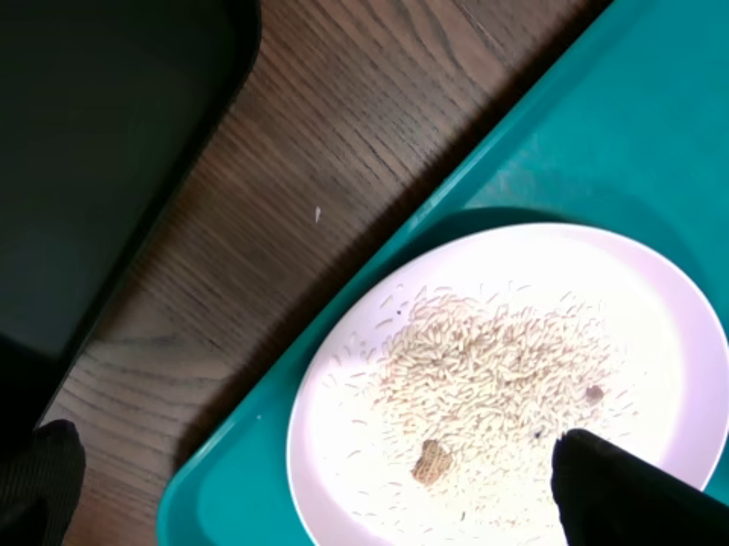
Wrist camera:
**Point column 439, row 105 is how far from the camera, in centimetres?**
Looks like 18.6 cm.

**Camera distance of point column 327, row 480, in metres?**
Roughly 0.217 m.

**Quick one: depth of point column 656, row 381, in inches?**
Its depth is about 9.0 in.

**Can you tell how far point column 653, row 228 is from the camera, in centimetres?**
Close to 21.1 cm.

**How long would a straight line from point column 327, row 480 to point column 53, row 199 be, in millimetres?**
It comes to 161 mm.

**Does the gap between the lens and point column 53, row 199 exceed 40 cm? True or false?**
False

